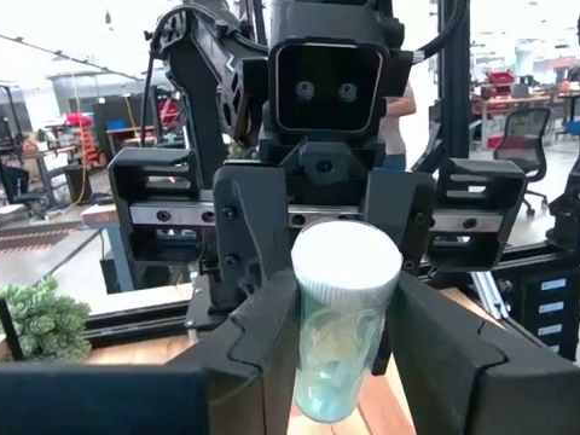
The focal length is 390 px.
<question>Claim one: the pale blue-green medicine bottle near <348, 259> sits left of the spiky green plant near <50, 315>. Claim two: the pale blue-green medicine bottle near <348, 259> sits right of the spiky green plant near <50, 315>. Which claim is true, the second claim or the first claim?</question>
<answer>the second claim</answer>
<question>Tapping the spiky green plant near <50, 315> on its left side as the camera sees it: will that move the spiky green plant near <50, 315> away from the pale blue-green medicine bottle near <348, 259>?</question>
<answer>no</answer>
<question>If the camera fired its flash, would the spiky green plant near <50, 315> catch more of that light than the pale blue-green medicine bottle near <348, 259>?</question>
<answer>no</answer>
